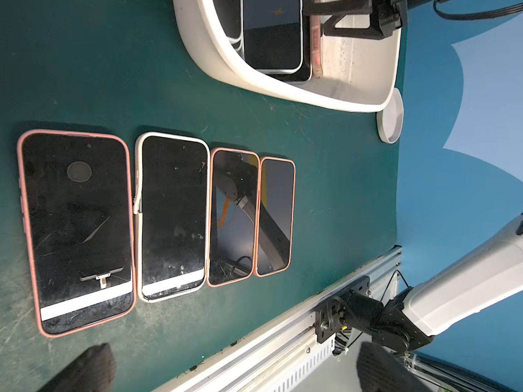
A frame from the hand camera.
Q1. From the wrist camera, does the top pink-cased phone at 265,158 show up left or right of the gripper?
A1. right

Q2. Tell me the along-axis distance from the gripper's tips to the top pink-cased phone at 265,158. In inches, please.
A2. 10 inches

